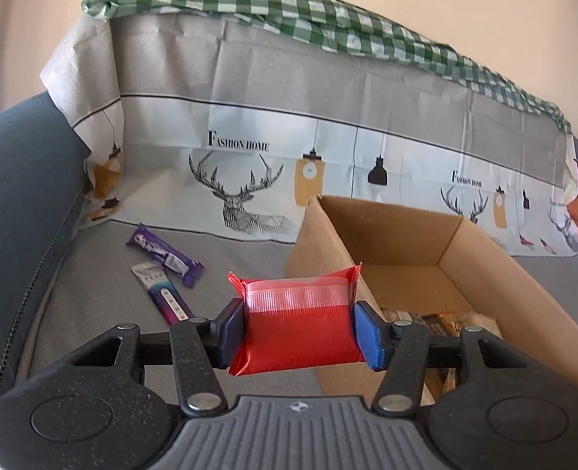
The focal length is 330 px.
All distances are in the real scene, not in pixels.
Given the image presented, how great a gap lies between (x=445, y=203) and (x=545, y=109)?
64.8cm

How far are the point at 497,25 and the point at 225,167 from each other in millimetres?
1017

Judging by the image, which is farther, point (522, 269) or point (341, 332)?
point (522, 269)

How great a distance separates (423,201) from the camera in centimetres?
76.1

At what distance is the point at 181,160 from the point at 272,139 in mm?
185

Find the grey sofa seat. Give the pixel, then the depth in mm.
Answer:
(93, 295), 332 mm

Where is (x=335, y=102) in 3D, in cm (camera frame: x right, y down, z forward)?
(9.7, -28.0, 64.2)

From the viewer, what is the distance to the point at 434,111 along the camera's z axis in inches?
28.33

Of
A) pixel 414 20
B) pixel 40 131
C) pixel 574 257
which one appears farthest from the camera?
pixel 574 257

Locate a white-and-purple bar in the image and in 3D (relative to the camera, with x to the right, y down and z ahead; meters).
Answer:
[163,299], at (-0.145, 0.074, 0.349)

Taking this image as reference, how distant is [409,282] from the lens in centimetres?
47.4

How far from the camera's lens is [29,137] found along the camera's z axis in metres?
0.292

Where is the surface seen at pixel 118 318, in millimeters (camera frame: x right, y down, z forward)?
(-189, 93, 316)

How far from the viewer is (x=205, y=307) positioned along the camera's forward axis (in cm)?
36.9

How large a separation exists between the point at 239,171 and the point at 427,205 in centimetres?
47.1

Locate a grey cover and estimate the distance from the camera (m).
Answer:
(311,111), 0.634 m

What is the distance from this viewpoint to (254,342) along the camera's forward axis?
13.8 cm

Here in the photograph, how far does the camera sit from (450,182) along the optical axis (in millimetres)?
781

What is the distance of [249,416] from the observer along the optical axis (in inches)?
2.25

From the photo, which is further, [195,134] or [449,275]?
[195,134]
